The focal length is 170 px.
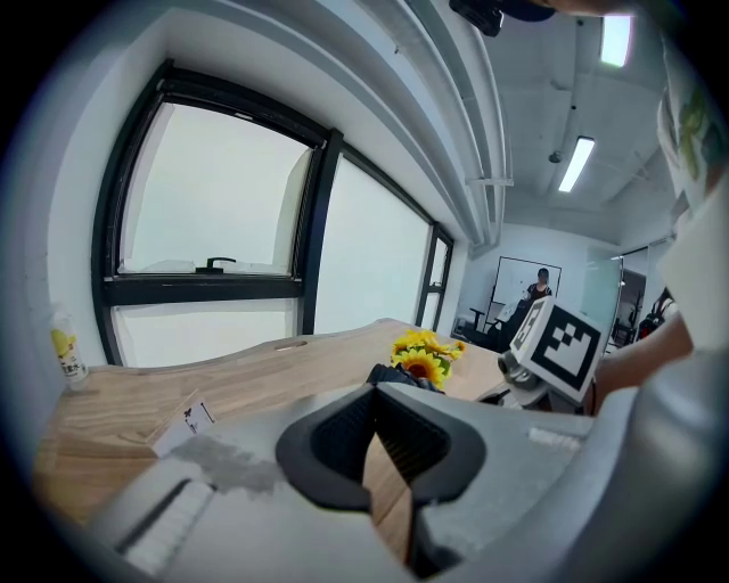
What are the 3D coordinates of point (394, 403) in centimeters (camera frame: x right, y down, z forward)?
(1.5, 6.0, 8.3)

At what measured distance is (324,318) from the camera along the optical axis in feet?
3.451

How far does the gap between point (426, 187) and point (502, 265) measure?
2489mm

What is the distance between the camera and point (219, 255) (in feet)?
1.921

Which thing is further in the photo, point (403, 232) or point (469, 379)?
point (403, 232)

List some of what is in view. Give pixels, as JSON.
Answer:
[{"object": "small paper-wrapped box", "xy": [186, 424]}]

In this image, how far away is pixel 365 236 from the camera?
119.1cm

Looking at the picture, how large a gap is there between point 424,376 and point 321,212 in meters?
0.826

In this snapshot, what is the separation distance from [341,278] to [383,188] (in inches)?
31.82

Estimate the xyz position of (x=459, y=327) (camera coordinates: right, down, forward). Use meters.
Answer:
(1.761, 0.650, 2.990)

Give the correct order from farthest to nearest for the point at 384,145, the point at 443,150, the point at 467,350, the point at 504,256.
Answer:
the point at 504,256 → the point at 443,150 → the point at 384,145 → the point at 467,350

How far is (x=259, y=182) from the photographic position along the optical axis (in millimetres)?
623

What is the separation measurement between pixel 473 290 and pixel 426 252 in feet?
5.738

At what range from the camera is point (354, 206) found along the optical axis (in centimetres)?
106.3

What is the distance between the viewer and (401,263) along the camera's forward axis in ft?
5.389

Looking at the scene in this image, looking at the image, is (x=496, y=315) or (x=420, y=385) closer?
(x=420, y=385)

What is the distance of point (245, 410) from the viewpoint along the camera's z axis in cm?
25.5

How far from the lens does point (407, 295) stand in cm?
186.9
